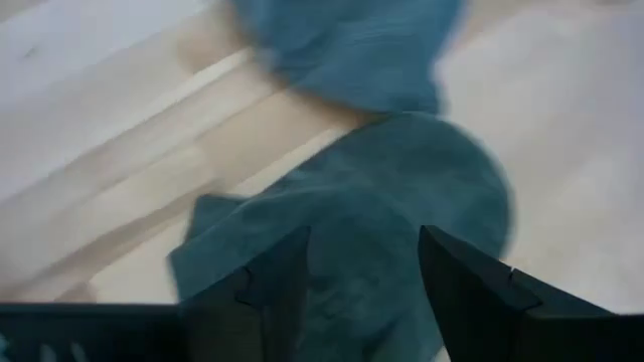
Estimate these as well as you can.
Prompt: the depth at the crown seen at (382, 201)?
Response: 199 mm.

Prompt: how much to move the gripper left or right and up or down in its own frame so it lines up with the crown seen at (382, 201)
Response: Right 25 mm and down 22 mm.

